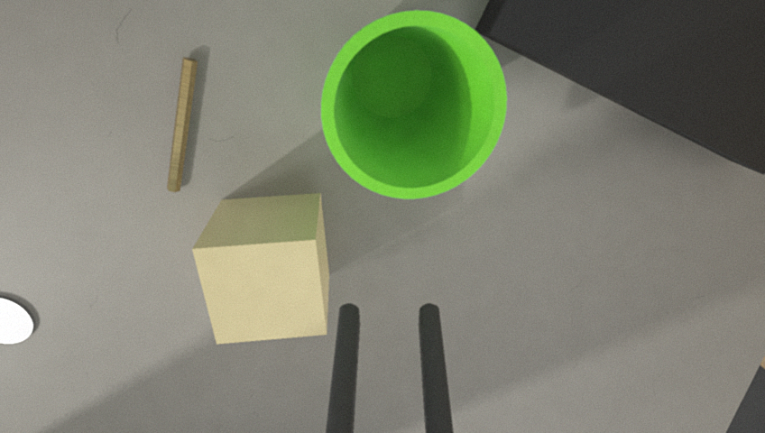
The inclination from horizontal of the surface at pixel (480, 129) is 87 deg.
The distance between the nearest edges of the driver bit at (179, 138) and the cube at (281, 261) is 15 millimetres.
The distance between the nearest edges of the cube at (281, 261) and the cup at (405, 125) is 31 millimetres.
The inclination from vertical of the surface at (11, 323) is 90 deg.
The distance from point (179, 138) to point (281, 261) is 61 millimetres.
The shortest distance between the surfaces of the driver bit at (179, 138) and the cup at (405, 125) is 50 millimetres.
